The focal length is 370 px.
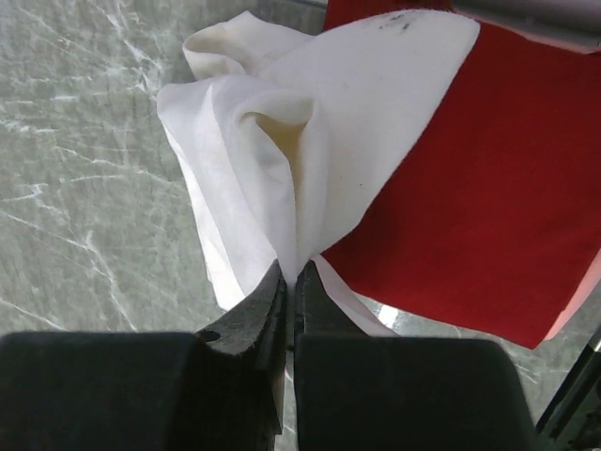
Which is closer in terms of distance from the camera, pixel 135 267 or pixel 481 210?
pixel 481 210

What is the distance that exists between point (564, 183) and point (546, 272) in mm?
71

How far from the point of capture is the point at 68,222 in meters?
0.368

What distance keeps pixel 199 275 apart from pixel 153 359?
35.8 centimetres

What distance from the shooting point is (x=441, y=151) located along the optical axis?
267 mm

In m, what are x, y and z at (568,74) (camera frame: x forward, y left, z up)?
(0.240, -0.172, 0.098)

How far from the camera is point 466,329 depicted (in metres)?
0.346

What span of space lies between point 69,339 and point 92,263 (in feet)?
1.329

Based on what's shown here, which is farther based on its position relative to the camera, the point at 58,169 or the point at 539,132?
the point at 58,169

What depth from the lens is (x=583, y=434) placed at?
1.270 ft

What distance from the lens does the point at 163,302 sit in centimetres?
39.1

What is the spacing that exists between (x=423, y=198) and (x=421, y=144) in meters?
0.041

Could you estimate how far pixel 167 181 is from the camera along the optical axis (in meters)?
0.343

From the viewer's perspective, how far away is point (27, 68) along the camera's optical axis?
1.043 ft

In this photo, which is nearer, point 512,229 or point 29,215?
point 512,229

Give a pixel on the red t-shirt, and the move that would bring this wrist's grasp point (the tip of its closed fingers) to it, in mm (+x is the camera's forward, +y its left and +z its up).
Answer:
[469, 189], offset (121, -124, 44)

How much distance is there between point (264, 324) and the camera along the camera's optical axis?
0.084 meters

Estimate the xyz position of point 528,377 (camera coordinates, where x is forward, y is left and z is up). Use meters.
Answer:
(0.382, -0.230, -0.161)
